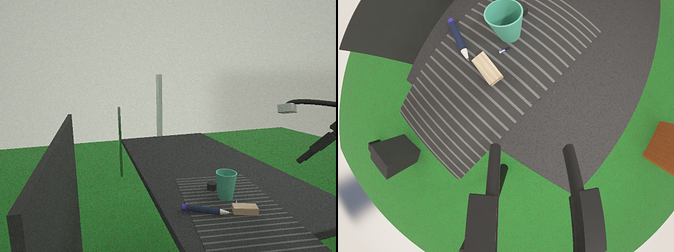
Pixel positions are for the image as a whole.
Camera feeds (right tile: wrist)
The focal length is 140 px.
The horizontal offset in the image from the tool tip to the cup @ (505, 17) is 0.032 metres left.
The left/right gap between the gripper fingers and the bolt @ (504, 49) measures 0.034 metres left.
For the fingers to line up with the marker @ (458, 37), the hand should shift 0.139 metres left.
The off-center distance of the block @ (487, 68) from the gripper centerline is 0.067 metres left.
